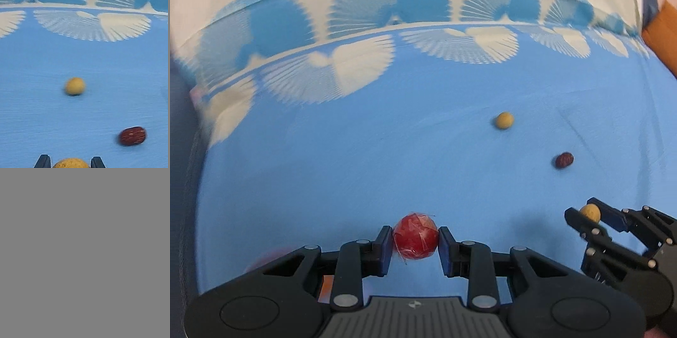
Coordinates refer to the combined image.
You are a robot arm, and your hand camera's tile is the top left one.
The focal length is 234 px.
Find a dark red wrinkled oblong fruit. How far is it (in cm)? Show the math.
Position in the image: (132, 136)
Endpoints: (117, 139), (146, 133)
Size in pixels = sqrt((146 - 117)^2 + (139 - 133)^2) = 30 px
Actual size ≈ 3.4 cm
Distance from the camera = focal length * actual size / size in pixels = 234 * 3.4 / 30 = 26.5 cm
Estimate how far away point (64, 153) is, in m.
0.253
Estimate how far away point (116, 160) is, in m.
0.245
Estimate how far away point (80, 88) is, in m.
0.315
